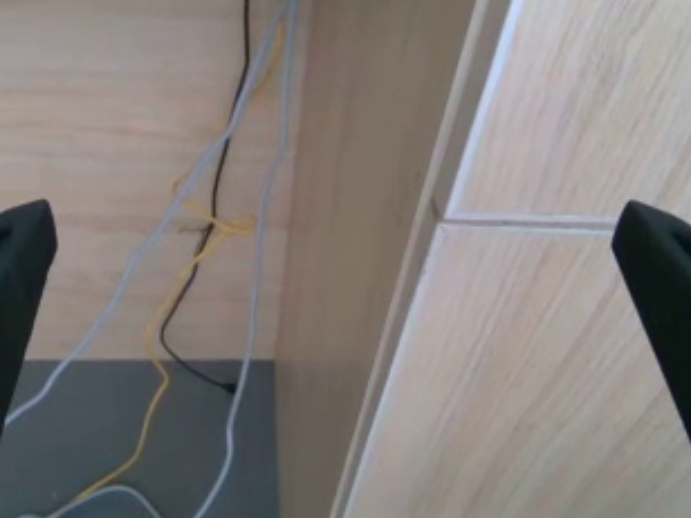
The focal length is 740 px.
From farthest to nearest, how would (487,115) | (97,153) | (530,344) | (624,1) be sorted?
(97,153), (530,344), (487,115), (624,1)

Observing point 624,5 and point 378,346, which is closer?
point 624,5

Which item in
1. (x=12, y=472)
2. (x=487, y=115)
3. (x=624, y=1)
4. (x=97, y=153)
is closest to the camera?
(x=624, y=1)

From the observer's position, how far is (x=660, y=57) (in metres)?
0.295

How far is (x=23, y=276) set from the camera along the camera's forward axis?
111mm

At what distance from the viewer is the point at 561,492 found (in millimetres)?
548

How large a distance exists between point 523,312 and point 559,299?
0.019m

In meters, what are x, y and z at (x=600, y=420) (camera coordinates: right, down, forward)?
(0.157, 0.101, 0.480)

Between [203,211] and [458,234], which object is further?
[203,211]

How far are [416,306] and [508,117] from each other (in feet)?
0.360

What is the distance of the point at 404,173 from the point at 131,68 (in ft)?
1.632

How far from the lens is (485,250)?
35.8 centimetres

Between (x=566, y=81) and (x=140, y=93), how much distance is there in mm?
596

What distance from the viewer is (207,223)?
37.20 inches

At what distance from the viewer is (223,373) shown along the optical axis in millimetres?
1139

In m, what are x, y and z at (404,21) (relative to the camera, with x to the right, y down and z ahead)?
(0.029, -0.119, 0.380)

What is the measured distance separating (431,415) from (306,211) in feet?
1.146

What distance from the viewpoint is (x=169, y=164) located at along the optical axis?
2.861 ft

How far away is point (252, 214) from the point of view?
3.083ft

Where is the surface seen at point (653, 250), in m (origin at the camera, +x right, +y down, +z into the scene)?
(0.049, -0.001, 0.123)

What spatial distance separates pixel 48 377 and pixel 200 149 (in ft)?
1.583

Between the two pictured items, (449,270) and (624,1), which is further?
(449,270)

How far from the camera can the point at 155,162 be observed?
868mm
